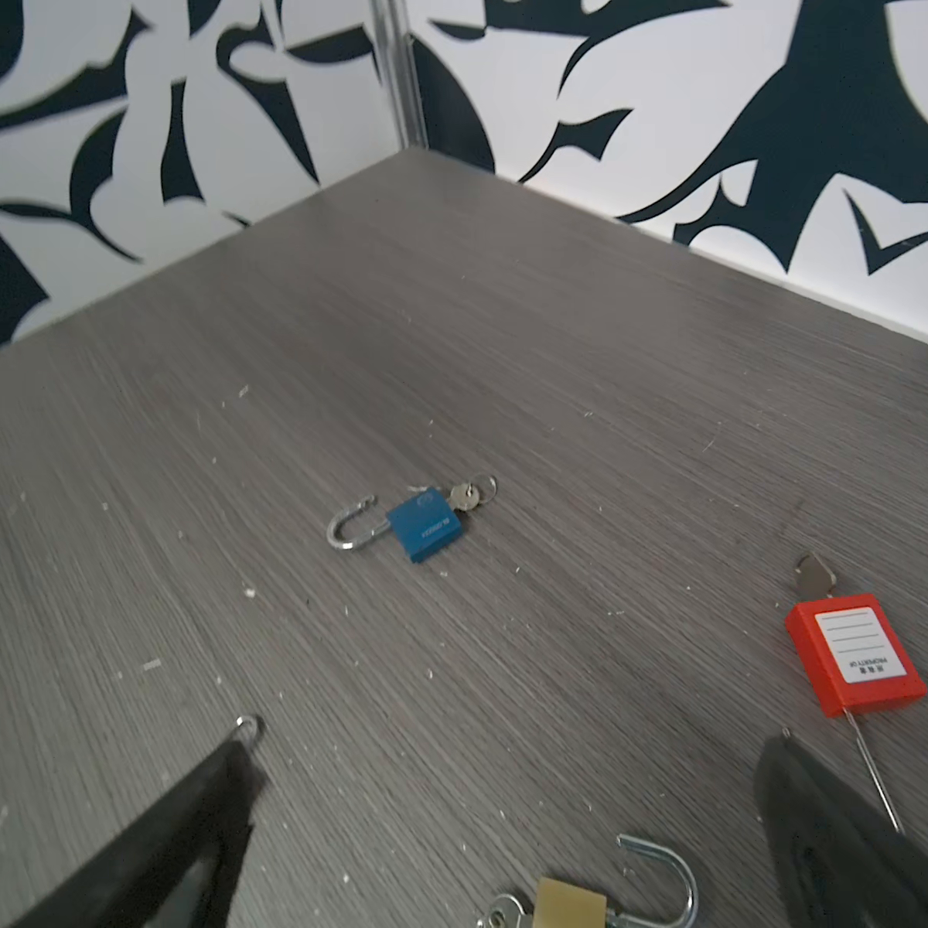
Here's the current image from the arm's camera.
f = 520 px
how far is the red padlock at 854,654 in front of gripper along the direction its pointing Answer: Roughly 0.113 metres
Distance from the jaw tips to the blue padlock at 424,527 along the approach axis? Answer: Roughly 0.198 metres
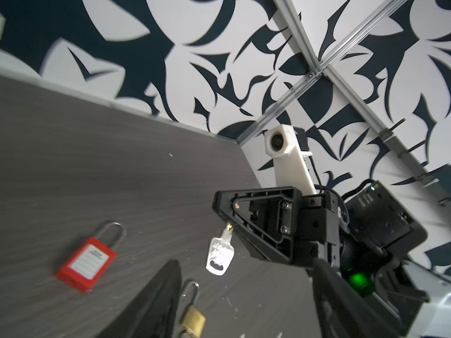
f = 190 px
how far is the silver key in front of gripper along the direction its pointing Answer: Roughly 0.041 metres
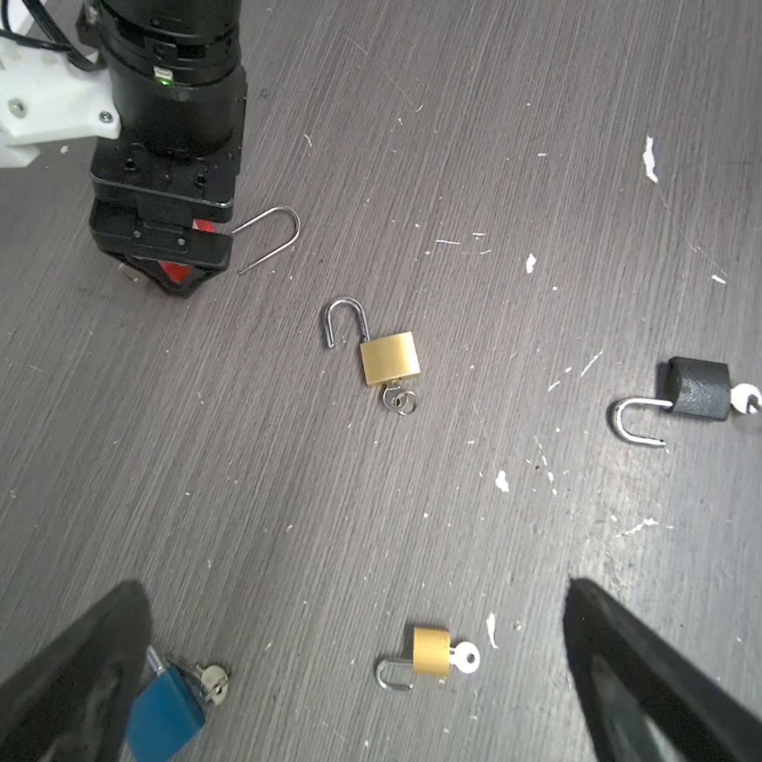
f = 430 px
how far is the blue padlock at 166,716 in front of gripper along the direction its pointing Answer: Roughly 0.068 metres
